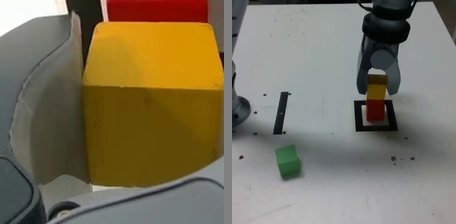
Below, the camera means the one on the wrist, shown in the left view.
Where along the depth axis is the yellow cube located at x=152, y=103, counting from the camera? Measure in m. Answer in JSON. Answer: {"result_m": 0.118}
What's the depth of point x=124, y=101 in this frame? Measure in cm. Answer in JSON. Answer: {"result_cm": 11.8}
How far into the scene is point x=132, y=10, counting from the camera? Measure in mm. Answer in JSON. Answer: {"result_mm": 170}
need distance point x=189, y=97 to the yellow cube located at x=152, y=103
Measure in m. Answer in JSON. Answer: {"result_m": 0.010}
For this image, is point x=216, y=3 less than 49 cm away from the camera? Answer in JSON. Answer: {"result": true}
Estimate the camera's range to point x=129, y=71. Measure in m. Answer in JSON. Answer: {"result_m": 0.122}
